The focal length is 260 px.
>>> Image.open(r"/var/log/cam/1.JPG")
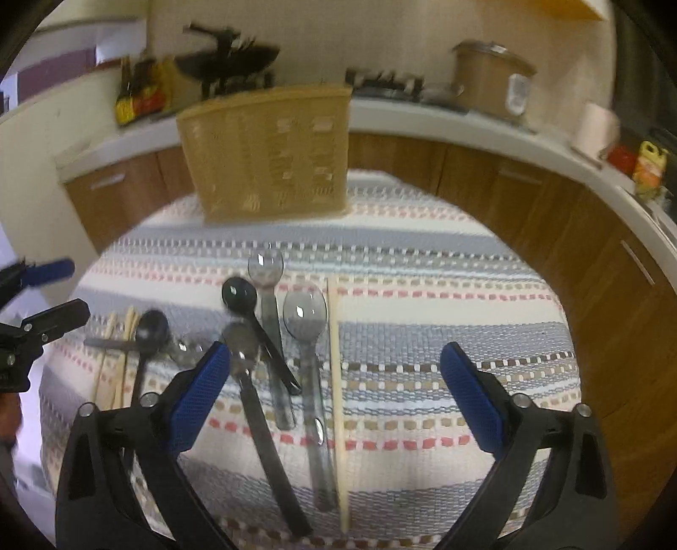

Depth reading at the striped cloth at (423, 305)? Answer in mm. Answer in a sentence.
That's 217 millimeters.

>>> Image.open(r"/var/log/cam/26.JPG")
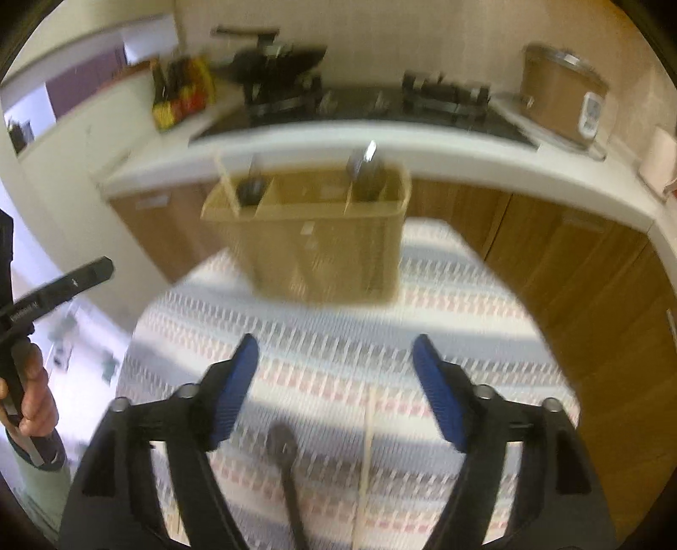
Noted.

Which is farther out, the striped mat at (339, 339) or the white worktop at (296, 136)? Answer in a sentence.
I think the white worktop.

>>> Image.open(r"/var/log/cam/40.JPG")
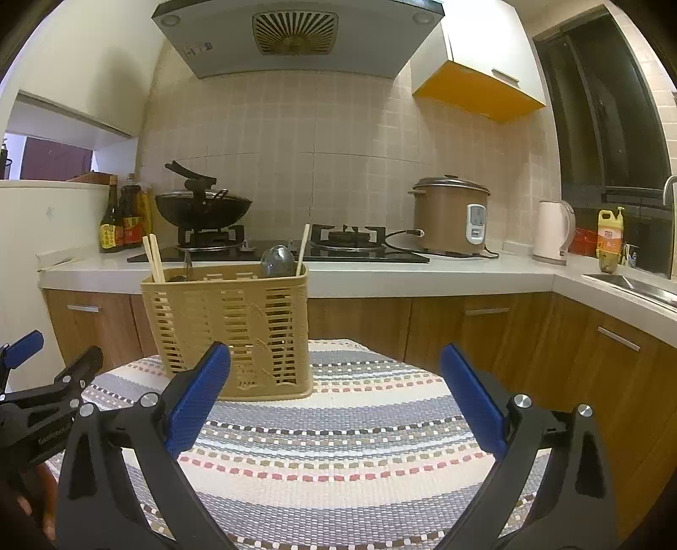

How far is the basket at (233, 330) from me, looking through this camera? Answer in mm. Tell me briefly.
Close to 244 millimeters.

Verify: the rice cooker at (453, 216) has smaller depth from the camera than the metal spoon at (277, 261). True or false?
False.

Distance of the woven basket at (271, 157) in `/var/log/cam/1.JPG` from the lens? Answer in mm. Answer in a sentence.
I'd say 241 millimeters.

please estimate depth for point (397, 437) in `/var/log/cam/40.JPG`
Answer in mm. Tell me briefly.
Maybe 215 millimeters.

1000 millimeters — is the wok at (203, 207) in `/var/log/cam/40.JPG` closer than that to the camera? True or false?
True.

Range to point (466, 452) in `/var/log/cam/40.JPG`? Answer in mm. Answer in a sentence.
I'd estimate 180 millimeters.

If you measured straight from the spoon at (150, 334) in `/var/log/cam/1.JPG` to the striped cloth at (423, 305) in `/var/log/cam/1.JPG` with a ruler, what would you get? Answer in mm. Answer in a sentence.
It's about 235 millimeters.

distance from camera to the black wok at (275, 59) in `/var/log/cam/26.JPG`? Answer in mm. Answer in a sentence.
The depth is 393 millimeters.

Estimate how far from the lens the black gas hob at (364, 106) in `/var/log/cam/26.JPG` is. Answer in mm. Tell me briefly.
Roughly 457 millimeters.

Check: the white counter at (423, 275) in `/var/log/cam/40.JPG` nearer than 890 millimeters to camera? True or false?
True.

